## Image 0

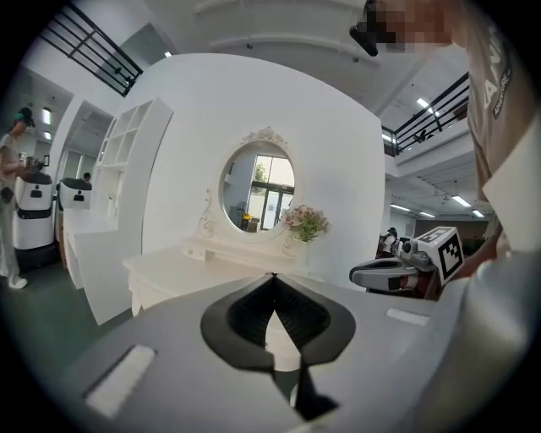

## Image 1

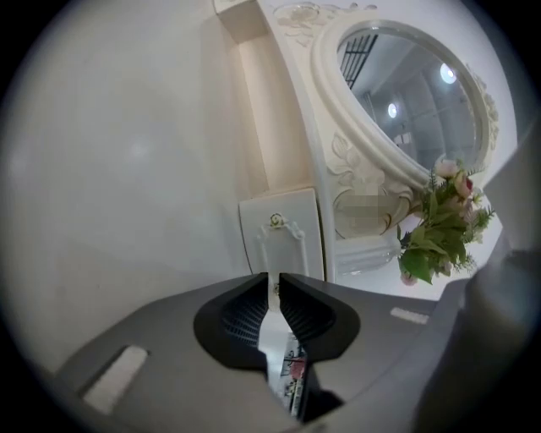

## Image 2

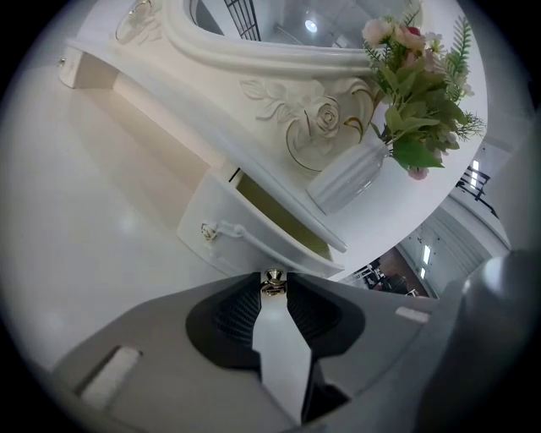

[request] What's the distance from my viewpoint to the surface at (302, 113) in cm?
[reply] 16.2
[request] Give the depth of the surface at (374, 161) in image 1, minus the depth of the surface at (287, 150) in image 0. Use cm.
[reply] -50.8
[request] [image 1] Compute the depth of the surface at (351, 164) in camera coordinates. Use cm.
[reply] 20.4
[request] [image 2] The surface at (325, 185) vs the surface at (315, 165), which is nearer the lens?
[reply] surface at (325, 185)
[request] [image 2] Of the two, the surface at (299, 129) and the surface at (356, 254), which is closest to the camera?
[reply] surface at (299, 129)
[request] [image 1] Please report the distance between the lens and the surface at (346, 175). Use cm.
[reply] 21.2
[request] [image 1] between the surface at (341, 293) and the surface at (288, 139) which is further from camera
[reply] surface at (288, 139)
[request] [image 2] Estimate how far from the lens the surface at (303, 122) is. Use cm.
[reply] 16.8
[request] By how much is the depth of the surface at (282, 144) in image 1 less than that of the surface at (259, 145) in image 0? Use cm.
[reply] 51.9
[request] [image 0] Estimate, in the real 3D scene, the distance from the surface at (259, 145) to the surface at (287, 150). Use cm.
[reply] 18.4
